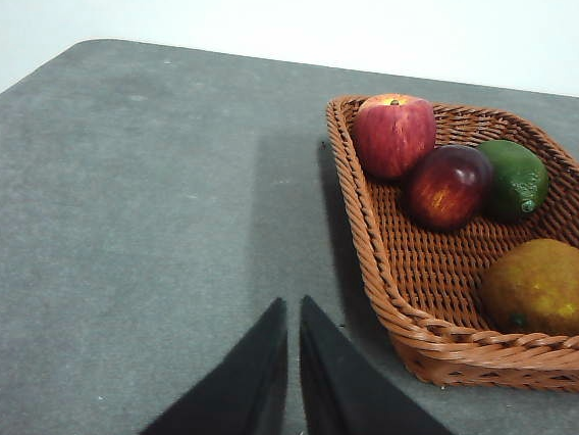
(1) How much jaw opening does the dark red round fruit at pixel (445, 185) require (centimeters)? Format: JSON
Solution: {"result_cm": 6.9}
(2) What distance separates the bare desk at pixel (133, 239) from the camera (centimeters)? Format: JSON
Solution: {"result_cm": 32.3}
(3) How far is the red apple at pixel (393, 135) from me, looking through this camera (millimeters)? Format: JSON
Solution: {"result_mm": 370}
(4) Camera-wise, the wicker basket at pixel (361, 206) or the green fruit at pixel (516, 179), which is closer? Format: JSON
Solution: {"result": "wicker basket"}
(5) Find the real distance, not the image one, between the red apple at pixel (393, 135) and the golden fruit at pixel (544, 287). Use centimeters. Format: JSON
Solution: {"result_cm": 16.5}
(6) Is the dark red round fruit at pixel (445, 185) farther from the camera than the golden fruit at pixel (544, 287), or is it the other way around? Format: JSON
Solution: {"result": "dark red round fruit"}
